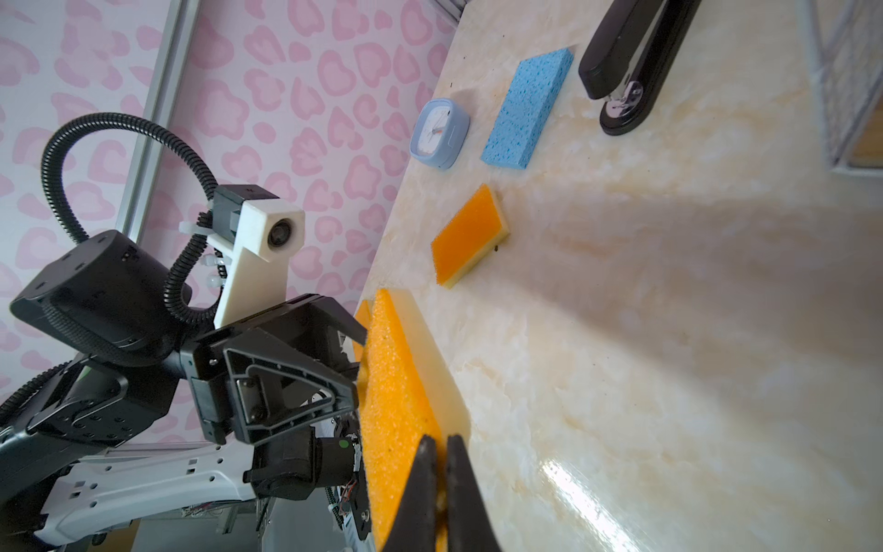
length estimate for the orange sponge located at (476, 228)	11.8 centimetres.
depth at the orange sponge located at (476, 228)	36.7 centimetres.
spatial distance the orange sponge located at (476, 228) to the light-blue sponge located at (538, 79)	16.9 centimetres.
